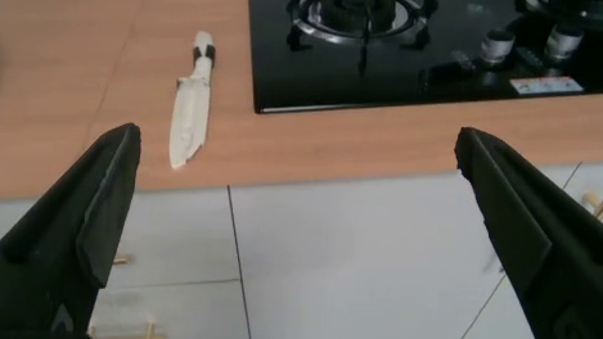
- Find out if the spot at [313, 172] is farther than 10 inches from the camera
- yes
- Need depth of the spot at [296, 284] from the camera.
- 25.8 inches
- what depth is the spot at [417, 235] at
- 22.4 inches
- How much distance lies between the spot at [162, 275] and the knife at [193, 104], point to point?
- 10.2 inches
